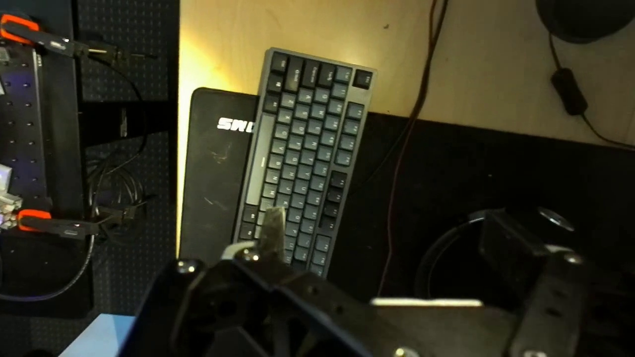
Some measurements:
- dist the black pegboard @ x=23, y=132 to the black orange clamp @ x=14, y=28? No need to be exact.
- 13 centimeters
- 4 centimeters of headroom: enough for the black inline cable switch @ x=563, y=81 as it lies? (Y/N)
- Y
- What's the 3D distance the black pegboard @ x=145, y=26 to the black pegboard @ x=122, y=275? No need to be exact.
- 85 centimeters
